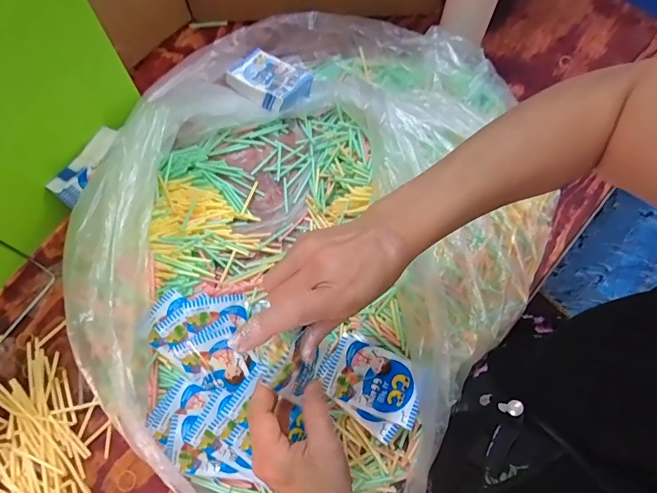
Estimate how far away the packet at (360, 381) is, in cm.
45.8
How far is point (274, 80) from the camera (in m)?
0.579
